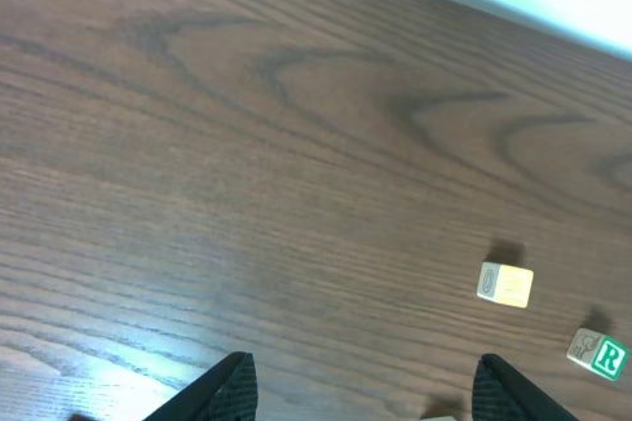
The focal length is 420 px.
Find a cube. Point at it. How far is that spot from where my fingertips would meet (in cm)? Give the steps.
Where the fingertips would meet: pixel (357, 375), depth ≈ 9.5 cm
Cube: pixel (505, 279), depth ≈ 33.4 cm
Ahead = object depth - fingertip depth = 33.4 - 9.5 = 23.9 cm
Right of the fingertips ≈ 11.6 cm
Down from the fingertips ≈ 0.9 cm
Distance = √(ahead² + right² + down²) = √(23.9² + 11.6² + 0.9²) = 26.6 cm
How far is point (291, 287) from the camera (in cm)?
33.0
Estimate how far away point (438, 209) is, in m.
0.355
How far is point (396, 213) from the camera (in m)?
0.347
